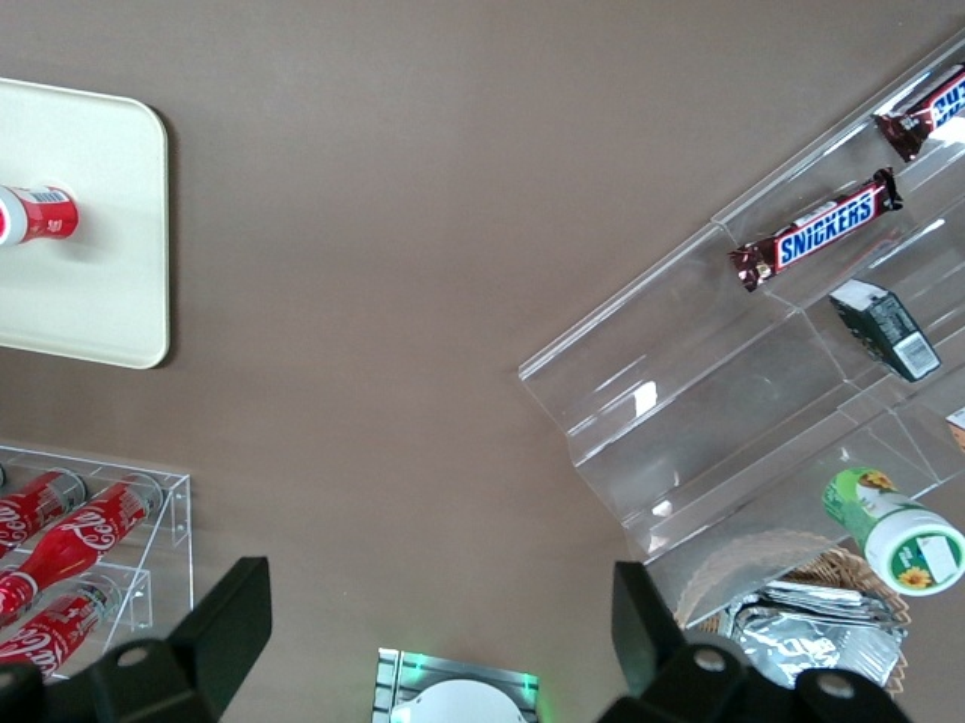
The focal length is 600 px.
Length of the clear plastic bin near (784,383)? approximately 26.2 cm
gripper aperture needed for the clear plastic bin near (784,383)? approximately 10.0 cm
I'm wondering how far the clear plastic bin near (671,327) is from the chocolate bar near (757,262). approximately 10.2 cm
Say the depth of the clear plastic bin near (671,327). approximately 57.6 cm
